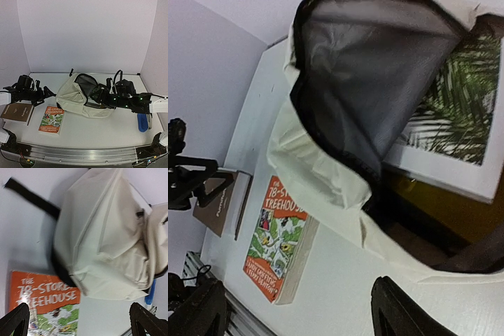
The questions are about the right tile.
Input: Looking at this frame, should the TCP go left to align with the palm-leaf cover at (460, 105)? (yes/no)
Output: No.
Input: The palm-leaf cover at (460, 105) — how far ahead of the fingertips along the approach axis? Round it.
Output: 14 centimetres.
